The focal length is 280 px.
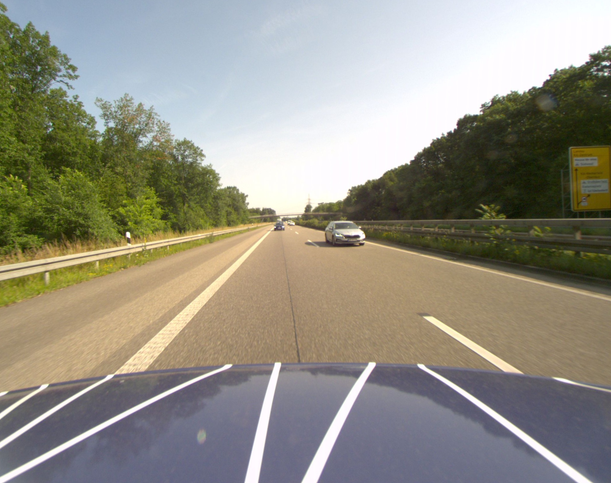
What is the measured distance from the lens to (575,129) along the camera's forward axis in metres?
52.1

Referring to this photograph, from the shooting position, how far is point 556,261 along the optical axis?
26.7 ft

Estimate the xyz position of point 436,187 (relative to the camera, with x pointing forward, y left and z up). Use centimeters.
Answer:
(8019, -3546, 1517)

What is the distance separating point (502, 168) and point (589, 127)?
1135cm

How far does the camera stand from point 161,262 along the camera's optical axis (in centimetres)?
1191

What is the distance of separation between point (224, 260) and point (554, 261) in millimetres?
10929

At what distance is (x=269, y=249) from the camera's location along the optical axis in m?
16.1

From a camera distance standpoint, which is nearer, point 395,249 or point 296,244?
point 395,249

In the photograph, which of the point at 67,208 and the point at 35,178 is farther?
the point at 35,178

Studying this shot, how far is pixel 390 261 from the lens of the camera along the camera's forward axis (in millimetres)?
11041

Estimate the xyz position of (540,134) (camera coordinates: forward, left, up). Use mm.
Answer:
(51518, -40121, 18697)

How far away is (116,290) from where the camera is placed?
692 centimetres

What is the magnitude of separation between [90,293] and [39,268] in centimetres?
135

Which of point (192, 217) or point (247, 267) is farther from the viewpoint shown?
point (192, 217)

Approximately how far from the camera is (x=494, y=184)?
2220 inches

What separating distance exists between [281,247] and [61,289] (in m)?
11.6

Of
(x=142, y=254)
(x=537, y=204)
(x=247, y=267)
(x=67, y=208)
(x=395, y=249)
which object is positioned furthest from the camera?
(x=537, y=204)

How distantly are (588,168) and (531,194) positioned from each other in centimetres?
3216

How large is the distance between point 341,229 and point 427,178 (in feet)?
239

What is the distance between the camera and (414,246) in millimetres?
14713

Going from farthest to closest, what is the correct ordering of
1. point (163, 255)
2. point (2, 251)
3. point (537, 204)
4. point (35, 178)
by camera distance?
point (537, 204)
point (35, 178)
point (2, 251)
point (163, 255)

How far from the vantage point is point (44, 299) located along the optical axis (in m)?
6.13

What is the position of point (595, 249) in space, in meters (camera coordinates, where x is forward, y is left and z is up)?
(7.36, -6.77, -0.17)
